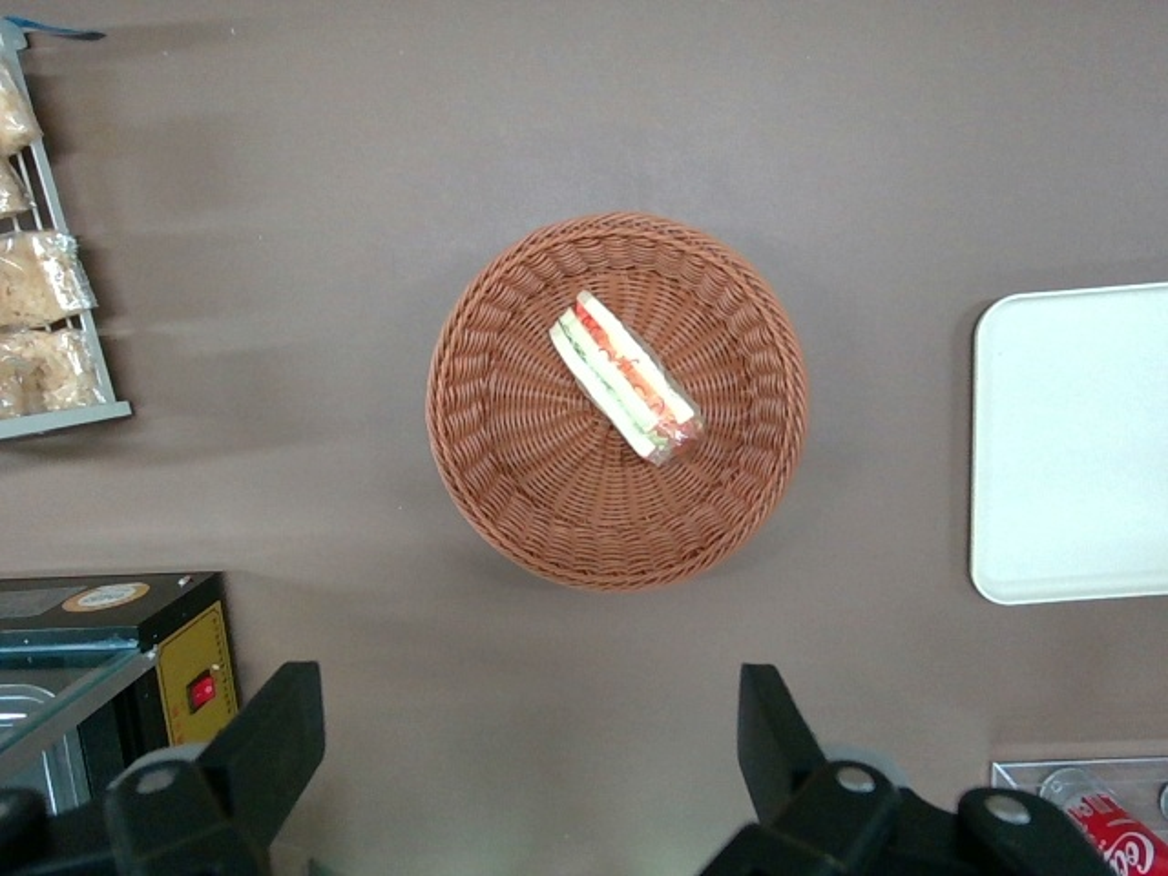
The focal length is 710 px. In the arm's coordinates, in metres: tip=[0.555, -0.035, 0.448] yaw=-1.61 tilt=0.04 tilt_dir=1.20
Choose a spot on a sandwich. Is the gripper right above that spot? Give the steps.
Sandwich: at (625, 382)
Going straight down, the gripper lands at: (593, 431)
Offset right in the picture ~ 0.025 m
Offset up in the picture ~ 0.046 m
Picture right, in the arm's axes = (cos(yaw), sin(yaw)) = (cos(-1.61), sin(-1.61)) = (-0.039, -0.999)
Picture up, in the arm's axes = (-sin(yaw), cos(yaw)) = (0.999, -0.039)
Move = offset right * picture right + offset up * picture up = 0.025 * (-0.039, -0.999) + 0.046 * (0.999, -0.039) = (0.045, -0.027) m
New position = tip + move = (0.555, -0.035) + (0.045, -0.027) = (0.600, -0.062) m
Length of the move = sqrt(0.045**2 + (-0.027)**2) = 0.052 m
Lined up (within 0.02 m)? 0.052 >= 0.02, so no
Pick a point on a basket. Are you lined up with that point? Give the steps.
Basket: at (493, 458)
Going straight down, the gripper lands at: (593, 431)
Offset right in the picture ~ -0.084 m
Offset up in the picture ~ -0.022 m
Picture right, in the arm's axes = (cos(yaw), sin(yaw)) = (cos(-1.61), sin(-1.61)) = (-0.039, -0.999)
Picture up, in the arm's axes = (-sin(yaw), cos(yaw)) = (0.999, -0.039)
Move = offset right * picture right + offset up * picture up = -0.084 * (-0.039, -0.999) + (-0.022) * (0.999, -0.039) = (-0.019, 0.085) m
New position = tip + move = (0.555, -0.035) + (-0.019, 0.085) = (0.536, 0.050) m
Length of the move = sqrt((-0.019)**2 + 0.085**2) = 0.087 m
Lined up (within 0.02 m)? 0.087 >= 0.02, so no
